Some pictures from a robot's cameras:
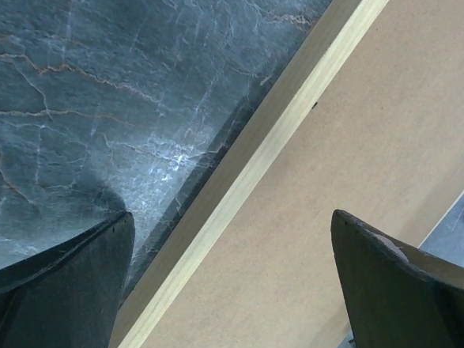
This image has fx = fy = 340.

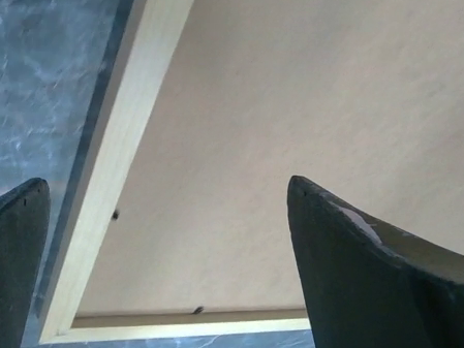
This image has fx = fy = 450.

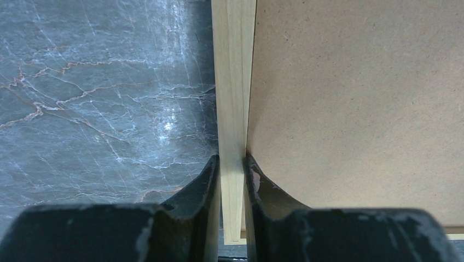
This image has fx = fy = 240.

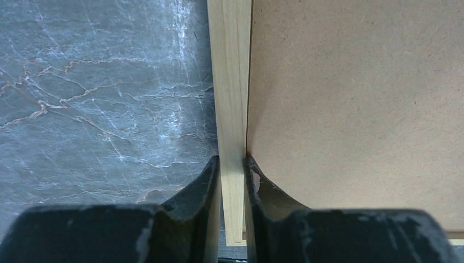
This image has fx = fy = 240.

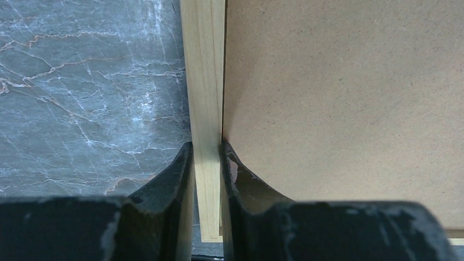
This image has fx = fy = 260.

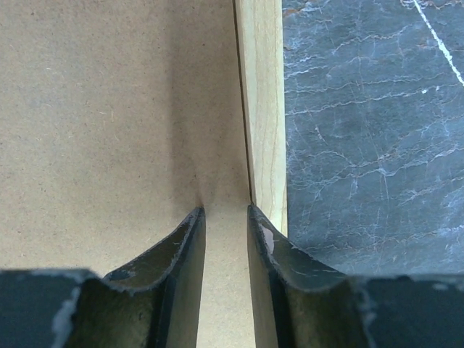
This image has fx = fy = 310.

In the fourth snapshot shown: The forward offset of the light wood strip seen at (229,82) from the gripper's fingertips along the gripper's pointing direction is 9 millimetres.
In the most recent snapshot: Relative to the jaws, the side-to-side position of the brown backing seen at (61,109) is 61 millimetres left.
